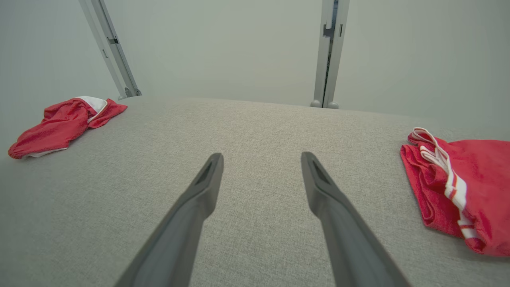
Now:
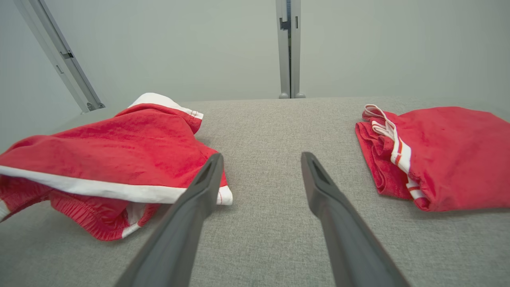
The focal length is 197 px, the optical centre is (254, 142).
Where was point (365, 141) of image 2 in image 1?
[411, 166]
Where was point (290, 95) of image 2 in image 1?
[322, 103]
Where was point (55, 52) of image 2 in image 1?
[102, 37]
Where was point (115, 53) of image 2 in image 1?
[157, 44]
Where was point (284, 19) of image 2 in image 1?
[328, 26]
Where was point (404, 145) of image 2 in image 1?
[458, 178]
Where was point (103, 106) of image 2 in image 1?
[140, 93]
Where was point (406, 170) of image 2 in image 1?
[462, 206]
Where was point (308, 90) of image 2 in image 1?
[342, 100]
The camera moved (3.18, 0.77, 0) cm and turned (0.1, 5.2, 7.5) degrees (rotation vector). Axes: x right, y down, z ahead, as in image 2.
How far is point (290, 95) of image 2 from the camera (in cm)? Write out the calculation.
In image 1: (322, 103)
Lens distortion: small
With the camera's turn undone = (322, 103) rotated by (-0.1, -5.2, -7.5) degrees = (297, 97)
Shift in x = 297 - 290 = 7 px, too small to triangulate
Depth by eye ~ 81.6 cm
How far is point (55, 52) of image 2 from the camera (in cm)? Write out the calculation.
In image 1: (102, 37)
Lens distortion: too large to triangulate
Depth by eye ~ 79.9 cm
